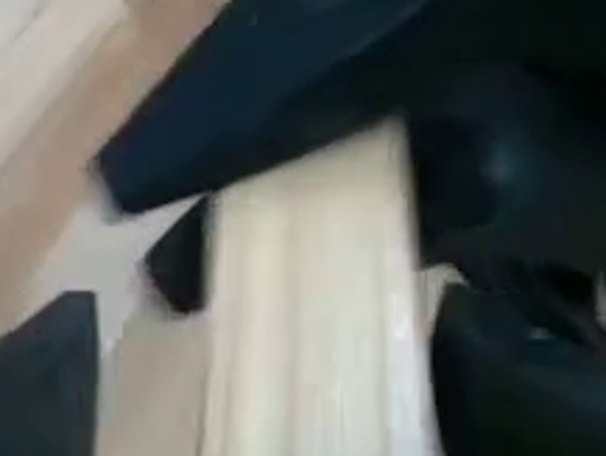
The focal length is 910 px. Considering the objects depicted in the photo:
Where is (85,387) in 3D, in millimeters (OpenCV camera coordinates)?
(-23, 16, 92)

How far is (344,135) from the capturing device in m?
0.117

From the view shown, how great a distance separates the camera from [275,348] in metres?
0.099

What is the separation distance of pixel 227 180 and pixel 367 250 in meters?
0.021

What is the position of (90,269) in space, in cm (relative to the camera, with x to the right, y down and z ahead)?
(-8.5, 1.7, 35.2)

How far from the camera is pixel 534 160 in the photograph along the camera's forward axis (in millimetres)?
145

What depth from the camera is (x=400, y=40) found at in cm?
11.1

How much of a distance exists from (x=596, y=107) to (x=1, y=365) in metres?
0.107

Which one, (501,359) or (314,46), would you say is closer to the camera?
(501,359)

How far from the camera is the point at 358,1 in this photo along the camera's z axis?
114 mm

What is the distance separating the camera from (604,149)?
0.150 metres

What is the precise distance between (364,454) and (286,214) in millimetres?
31

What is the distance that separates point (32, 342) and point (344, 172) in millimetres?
45

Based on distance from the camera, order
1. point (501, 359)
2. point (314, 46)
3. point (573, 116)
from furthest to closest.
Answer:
point (573, 116) > point (314, 46) > point (501, 359)

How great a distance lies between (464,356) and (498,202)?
48mm

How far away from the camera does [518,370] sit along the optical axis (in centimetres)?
8.7

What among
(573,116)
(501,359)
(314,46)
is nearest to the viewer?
(501,359)

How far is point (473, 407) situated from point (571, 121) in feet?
0.224

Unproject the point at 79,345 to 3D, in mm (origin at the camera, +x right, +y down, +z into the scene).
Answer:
(-22, 12, 88)

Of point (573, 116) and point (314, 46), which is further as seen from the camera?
point (573, 116)

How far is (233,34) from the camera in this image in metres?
0.120

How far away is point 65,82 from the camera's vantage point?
370 millimetres
